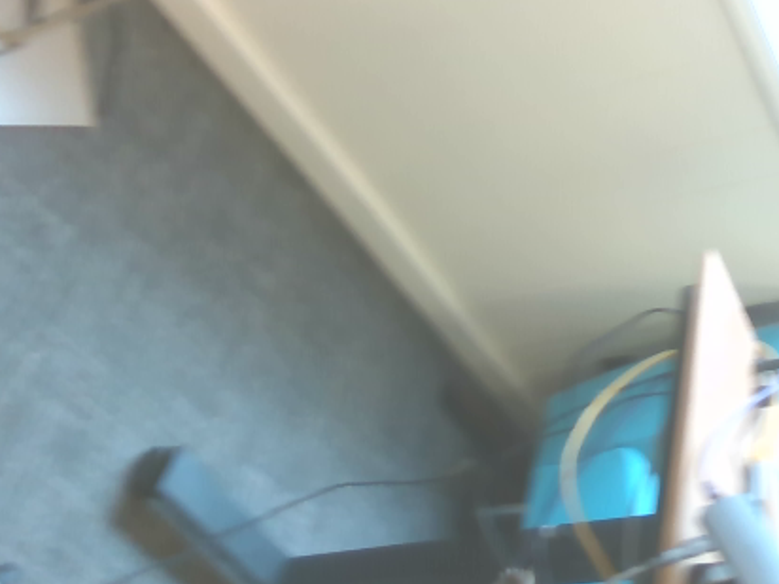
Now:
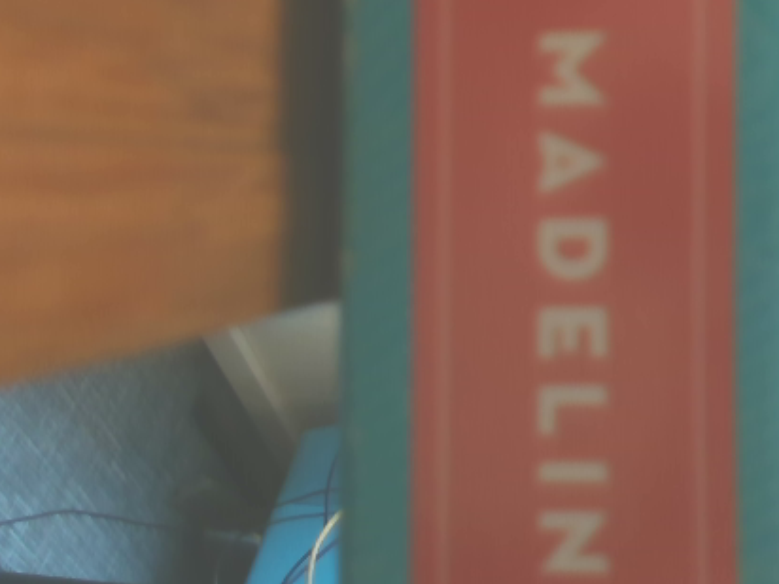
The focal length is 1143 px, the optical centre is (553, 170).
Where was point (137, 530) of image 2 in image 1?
[413, 515]
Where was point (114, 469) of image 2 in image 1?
[379, 460]
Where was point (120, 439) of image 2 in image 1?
[377, 431]
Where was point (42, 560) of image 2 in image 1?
[332, 550]
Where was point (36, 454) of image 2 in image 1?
[305, 451]
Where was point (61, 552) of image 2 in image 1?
[348, 541]
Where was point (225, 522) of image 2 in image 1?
[494, 502]
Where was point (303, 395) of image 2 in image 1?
[536, 366]
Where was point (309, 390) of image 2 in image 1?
[540, 359]
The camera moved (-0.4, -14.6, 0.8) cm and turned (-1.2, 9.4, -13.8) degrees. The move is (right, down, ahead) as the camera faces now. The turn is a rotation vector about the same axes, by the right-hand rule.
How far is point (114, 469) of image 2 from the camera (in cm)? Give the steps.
Match in image 1: (379, 460)
Lens distortion: small
Corrected for the turn = (379, 460) rotated by (1.2, -9.4, 13.8) degrees = (118, 372)
Disparity in y = 372 - 469 = -97 px
Pixels from centre = 372 - 170 = 202 px
Depth = (focal length * move down - pixels from centre * move ahead) / disparity = (1143 * (-14.6) - 202 * 0.8) / (-97) = (-16687.8 - 161.6) / (-97) = -16849.4 / (-97) = 173.7 cm
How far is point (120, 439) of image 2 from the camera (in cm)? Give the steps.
Match in image 1: (377, 431)
Lens distortion: small
Corrected for the turn = (377, 431) rotated by (1.2, -9.4, 13.8) degrees = (123, 343)
Disparity in y = 343 - 439 = -96 px
Pixels from centre = 343 - 170 = 173 px
Depth = (focal length * move down - pixels from centre * move ahead) / disparity = (1143 * (-14.6) - 173 * 0.8) / (-96) = (-16687.8 - 138.4) / (-96) = -16826.2 / (-96) = 175.3 cm
